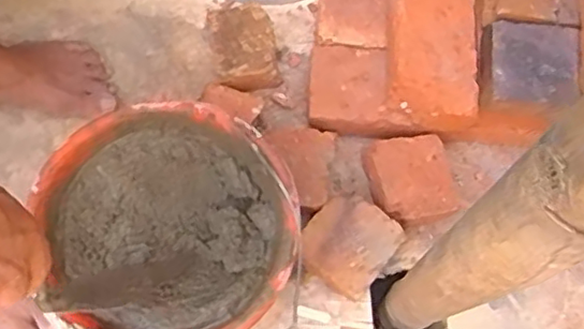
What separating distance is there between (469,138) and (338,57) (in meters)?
0.20

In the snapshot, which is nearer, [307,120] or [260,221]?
[260,221]

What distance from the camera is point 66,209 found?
25.04 inches

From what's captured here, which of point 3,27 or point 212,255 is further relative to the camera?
point 3,27

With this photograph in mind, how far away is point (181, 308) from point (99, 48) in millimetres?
378

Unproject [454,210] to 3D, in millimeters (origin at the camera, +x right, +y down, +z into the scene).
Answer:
(196, 56, 760)

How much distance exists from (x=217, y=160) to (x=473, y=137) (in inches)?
13.19

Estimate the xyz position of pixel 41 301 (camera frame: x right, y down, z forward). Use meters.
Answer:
(-0.195, 0.107, 0.518)

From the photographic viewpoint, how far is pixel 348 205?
0.73 metres

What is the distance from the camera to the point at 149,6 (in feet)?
2.81

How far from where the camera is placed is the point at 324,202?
73.2 centimetres

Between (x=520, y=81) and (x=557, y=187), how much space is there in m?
0.48

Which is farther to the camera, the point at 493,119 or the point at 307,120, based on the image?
the point at 307,120

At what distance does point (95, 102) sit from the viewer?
0.79 meters

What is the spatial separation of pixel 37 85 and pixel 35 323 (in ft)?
0.88

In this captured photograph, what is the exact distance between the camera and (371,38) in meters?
0.80

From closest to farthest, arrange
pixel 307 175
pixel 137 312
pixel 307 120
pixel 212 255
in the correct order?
pixel 137 312 < pixel 212 255 < pixel 307 175 < pixel 307 120

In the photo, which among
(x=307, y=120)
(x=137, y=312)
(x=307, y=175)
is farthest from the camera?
(x=307, y=120)

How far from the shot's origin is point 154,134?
664 mm

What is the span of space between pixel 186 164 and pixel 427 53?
1.004 feet

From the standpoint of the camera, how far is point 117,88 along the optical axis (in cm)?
80.9

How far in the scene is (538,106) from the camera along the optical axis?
0.69m

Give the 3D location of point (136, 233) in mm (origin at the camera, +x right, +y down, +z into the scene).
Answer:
(-154, 68, 653)
